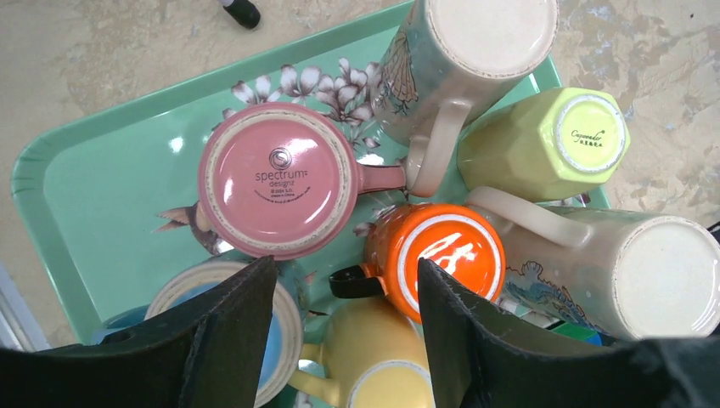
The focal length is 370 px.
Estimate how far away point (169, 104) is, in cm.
29.5
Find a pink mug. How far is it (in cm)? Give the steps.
Pixel: (284, 178)
Opposite edges: (210, 137), (343, 225)
Size in pixels = √((343 - 210)² + (225 - 137)²) = 159 px
Physical size ≈ 8.3 cm
Depth = focal length · physical size / size in pixels = 370 · 8.3 / 159 = 19.3 cm
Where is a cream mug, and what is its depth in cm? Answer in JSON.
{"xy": [371, 356], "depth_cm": 21.7}
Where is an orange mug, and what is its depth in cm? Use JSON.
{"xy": [441, 233], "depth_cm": 23.4}
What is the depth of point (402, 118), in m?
0.270
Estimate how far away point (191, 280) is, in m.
0.189
